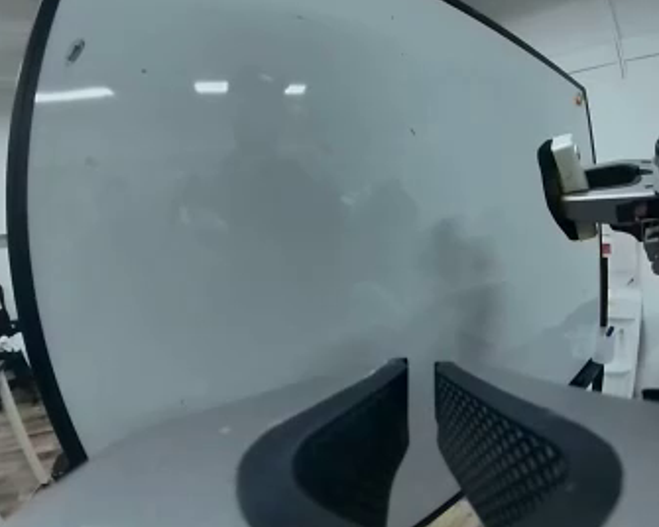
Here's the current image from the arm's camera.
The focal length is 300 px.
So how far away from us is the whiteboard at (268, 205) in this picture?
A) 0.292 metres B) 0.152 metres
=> A
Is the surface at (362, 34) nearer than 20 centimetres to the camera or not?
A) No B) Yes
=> A
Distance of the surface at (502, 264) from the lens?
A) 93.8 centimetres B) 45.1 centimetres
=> B
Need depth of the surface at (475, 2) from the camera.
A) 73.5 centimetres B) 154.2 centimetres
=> B
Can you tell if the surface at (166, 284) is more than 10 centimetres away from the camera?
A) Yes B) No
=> A
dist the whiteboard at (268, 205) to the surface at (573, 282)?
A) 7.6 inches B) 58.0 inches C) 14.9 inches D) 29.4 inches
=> D
